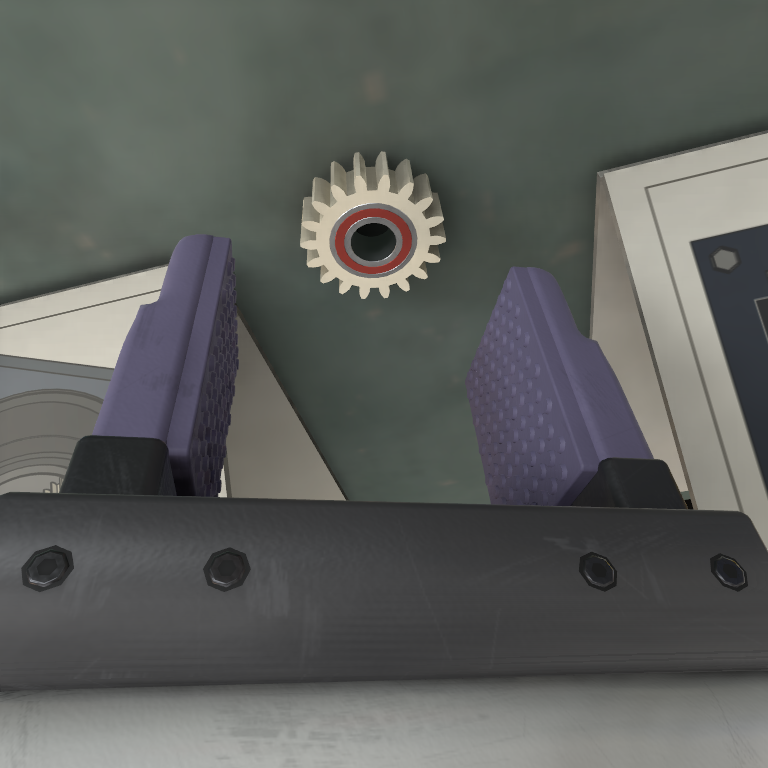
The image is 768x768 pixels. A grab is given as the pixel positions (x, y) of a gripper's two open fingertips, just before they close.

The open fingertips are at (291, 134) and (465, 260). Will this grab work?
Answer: Yes

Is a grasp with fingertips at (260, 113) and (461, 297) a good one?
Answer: Yes

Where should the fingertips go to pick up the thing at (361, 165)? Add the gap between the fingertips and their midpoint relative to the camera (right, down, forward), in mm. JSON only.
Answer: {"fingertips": [[263, 230], [482, 213]], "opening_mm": 62, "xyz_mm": [-3, -46, 159]}

